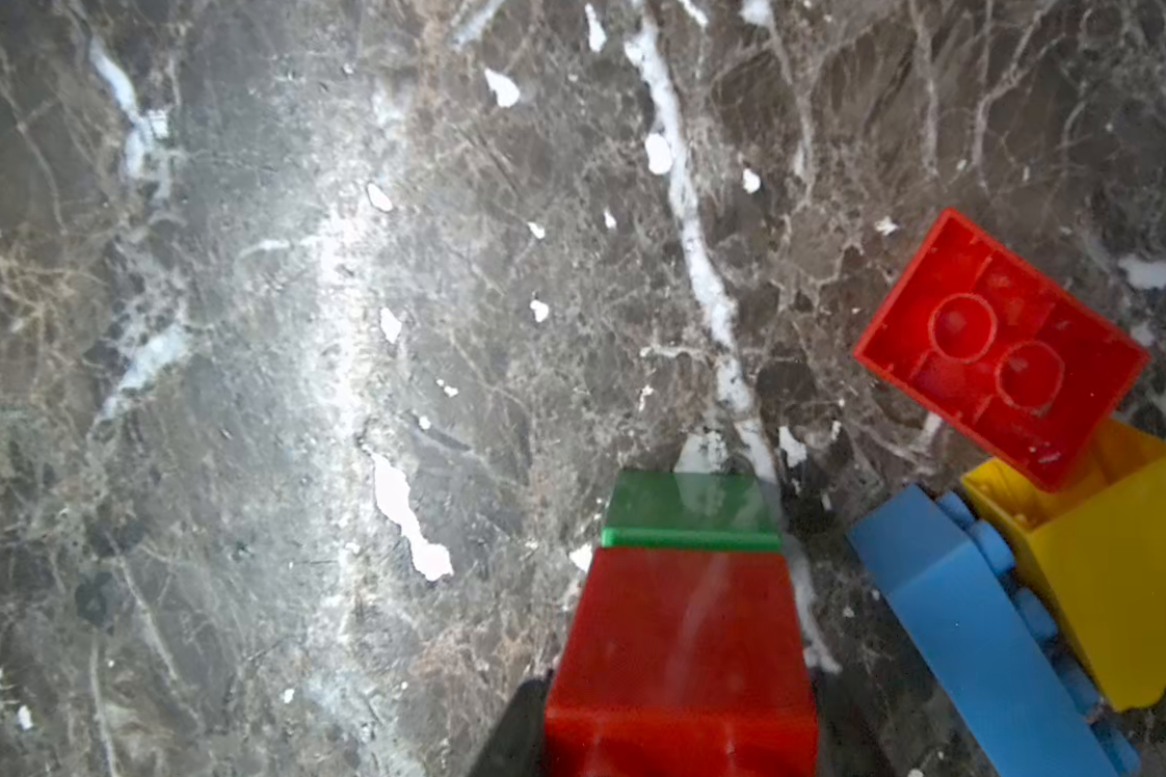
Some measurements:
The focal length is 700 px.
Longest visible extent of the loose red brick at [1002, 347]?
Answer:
approx. 47 millimetres
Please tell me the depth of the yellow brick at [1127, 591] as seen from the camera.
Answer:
approx. 130 millimetres
